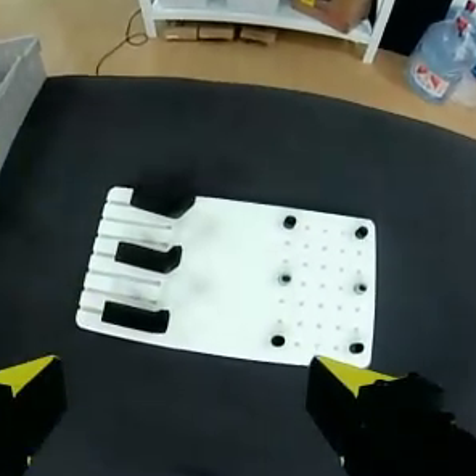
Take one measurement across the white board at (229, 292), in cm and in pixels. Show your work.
Physical size ≈ 15.5 cm
Edges: (221, 354), (241, 203)
Apparent size = sqrt((241 - 221)^2 + (354 - 203)^2) = 152 px
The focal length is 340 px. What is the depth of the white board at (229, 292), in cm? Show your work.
Depth = focal length * physical size / apparent size = 340 * 15.5 / 152 = 34.7 cm
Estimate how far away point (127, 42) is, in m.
1.555
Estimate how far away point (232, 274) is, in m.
0.330
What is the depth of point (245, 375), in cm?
30.1
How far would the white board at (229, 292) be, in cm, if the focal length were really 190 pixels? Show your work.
Depth = focal length * physical size / apparent size = 190 * 15.5 / 152 = 19.4 cm
